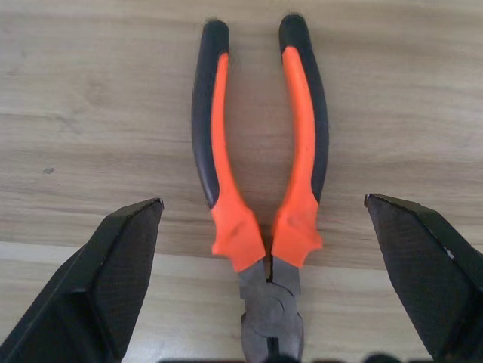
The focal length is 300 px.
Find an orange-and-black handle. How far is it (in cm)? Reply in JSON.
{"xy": [238, 238], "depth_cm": 11.6}
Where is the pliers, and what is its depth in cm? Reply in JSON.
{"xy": [272, 325], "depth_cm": 11.3}
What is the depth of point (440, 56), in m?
0.143
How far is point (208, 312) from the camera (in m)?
0.134
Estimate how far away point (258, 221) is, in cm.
13.4
